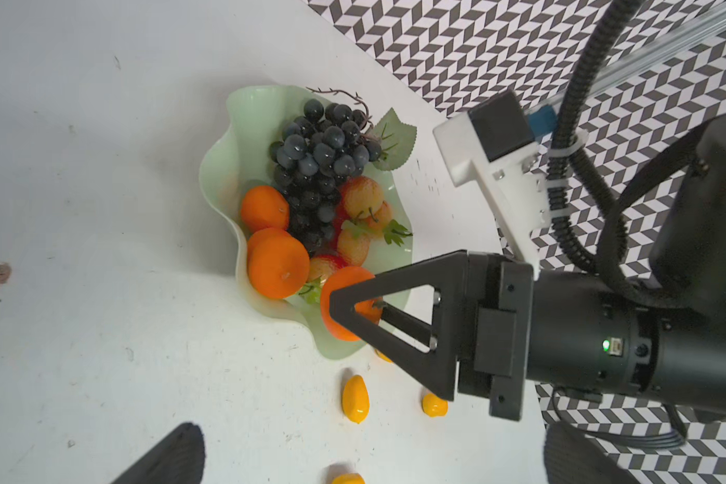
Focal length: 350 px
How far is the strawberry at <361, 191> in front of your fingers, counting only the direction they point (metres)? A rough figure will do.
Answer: About 0.24 metres along the axis.
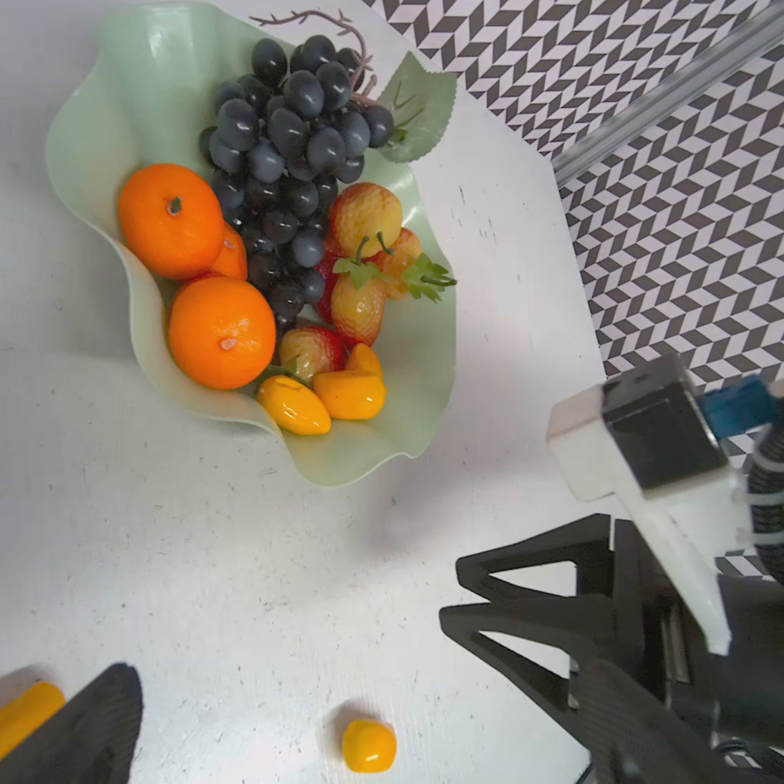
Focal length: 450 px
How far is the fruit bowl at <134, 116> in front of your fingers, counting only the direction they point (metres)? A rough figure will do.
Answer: About 0.16 metres along the axis.
